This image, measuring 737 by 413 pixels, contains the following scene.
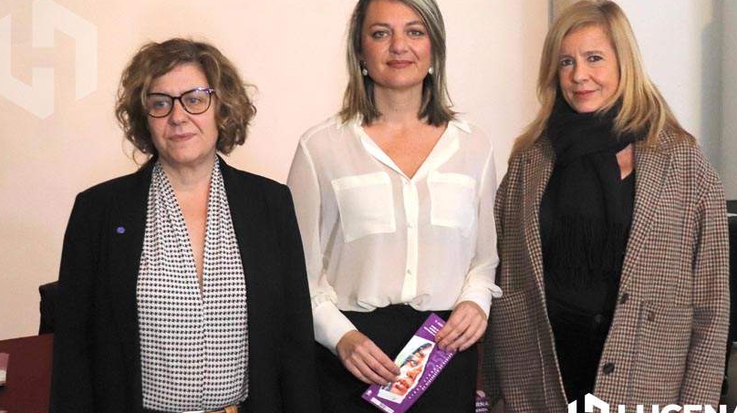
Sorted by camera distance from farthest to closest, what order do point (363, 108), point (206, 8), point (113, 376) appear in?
point (206, 8) → point (363, 108) → point (113, 376)

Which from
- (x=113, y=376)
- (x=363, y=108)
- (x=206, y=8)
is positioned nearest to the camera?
(x=113, y=376)

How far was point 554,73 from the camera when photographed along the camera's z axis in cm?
228

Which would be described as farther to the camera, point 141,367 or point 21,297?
point 21,297

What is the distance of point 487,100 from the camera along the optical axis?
5.23m

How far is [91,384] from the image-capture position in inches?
73.1

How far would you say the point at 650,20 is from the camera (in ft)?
16.8

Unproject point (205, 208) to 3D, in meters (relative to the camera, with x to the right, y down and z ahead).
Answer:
(-0.37, 0.00, 1.94)

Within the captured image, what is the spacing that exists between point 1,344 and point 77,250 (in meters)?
1.99

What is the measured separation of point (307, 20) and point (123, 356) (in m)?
3.54

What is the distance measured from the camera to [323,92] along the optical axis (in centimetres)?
513

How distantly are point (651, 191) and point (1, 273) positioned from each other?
4.21m

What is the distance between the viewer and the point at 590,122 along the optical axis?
2.18m

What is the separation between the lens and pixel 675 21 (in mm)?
5136

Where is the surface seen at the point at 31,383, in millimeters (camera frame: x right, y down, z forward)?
(-1138, 598, 2903)

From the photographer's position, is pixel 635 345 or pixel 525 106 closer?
pixel 635 345

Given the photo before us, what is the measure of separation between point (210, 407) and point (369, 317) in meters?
0.44

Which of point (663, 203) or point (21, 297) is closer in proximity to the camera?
point (663, 203)

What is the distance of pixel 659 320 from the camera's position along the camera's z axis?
208 centimetres

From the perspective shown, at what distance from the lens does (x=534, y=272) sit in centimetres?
215

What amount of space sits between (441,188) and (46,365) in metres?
1.83

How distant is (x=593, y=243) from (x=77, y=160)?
373 cm

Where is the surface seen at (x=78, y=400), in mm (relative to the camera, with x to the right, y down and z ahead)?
(-620, 417, 1838)
